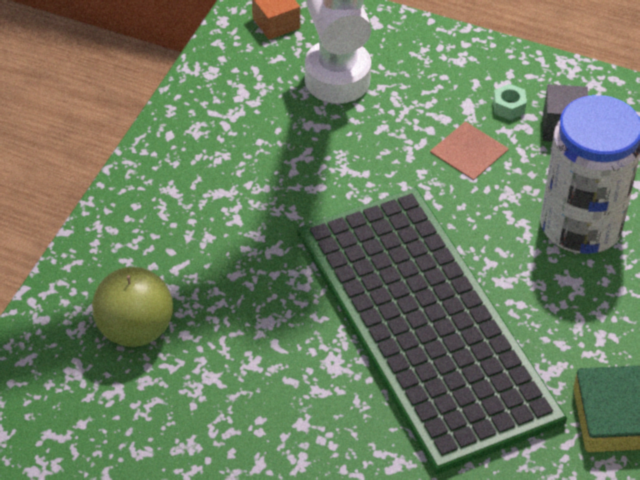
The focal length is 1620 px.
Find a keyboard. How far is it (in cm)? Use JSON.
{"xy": [430, 330], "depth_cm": 149.2}
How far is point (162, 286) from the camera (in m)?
1.47
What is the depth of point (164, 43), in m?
2.77
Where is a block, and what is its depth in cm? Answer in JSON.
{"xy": [276, 16], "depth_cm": 174.5}
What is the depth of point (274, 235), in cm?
158.7
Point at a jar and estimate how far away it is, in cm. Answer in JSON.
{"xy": [591, 174], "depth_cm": 148.1}
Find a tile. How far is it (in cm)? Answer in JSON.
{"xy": [469, 150], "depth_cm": 165.8}
